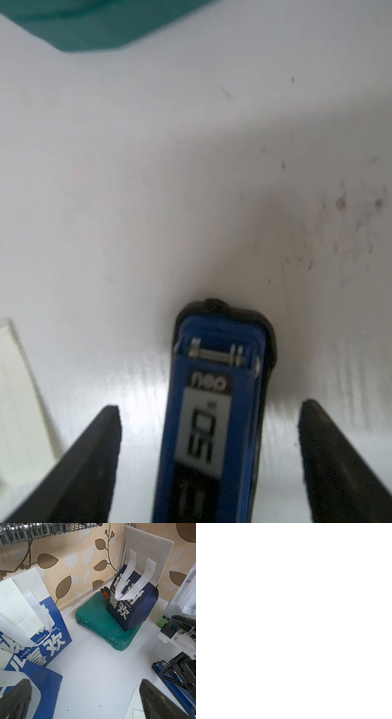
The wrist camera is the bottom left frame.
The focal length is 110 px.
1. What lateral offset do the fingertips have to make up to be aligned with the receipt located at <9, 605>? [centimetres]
left 17.4
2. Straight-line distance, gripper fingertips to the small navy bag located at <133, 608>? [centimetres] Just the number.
27.6
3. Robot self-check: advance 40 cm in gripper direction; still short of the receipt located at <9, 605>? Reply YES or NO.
NO.
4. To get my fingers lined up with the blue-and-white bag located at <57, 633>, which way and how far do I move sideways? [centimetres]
left 8.9
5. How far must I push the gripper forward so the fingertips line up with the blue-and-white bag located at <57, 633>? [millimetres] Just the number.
240
